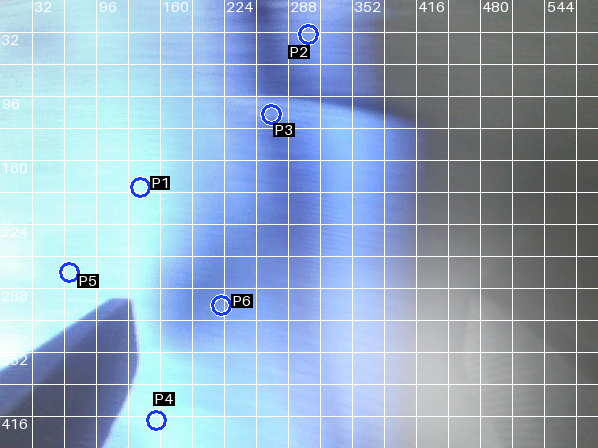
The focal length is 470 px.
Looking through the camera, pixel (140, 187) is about 124 mm away.
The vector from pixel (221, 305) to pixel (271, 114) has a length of 53 mm.
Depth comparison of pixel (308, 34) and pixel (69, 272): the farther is pixel (69, 272).
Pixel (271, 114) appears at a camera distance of 104 mm.
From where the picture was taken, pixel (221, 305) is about 125 mm away.
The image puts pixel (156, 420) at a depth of 146 mm.
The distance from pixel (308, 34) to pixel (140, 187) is 60 mm.
